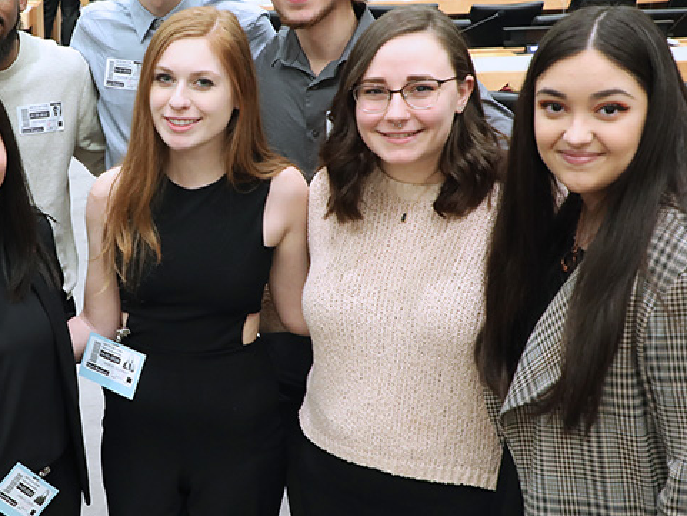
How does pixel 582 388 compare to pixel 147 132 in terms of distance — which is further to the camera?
pixel 147 132

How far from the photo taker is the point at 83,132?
2.53 metres

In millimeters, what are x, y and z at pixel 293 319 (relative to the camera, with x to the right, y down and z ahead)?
(-99, 119, 2036)

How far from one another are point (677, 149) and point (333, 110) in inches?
23.4

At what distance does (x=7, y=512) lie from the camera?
5.88ft

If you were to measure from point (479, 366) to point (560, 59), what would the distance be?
1.65 ft

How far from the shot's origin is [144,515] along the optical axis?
1963 millimetres

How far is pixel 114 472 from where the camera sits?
199cm

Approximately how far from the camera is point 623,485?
1.53 metres

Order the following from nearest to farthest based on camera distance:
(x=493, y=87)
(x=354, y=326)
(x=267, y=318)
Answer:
(x=354, y=326)
(x=267, y=318)
(x=493, y=87)

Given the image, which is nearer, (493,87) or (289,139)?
(289,139)

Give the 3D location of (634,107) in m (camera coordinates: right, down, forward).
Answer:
(0.38, -0.20, 1.50)

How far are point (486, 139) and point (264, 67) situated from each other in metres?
0.75

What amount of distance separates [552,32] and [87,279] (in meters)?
0.92

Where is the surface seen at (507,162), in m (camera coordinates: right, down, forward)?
(0.24, -0.14, 1.67)

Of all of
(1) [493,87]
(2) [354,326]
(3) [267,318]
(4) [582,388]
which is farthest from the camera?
(1) [493,87]

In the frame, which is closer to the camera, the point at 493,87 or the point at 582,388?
the point at 582,388

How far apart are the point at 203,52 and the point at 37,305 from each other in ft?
1.77

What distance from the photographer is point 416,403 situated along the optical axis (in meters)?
1.78

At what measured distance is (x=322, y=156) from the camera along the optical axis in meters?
1.90

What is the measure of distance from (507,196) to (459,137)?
0.18 meters

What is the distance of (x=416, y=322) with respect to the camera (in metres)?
1.75

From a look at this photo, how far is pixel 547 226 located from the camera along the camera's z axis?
1.69m
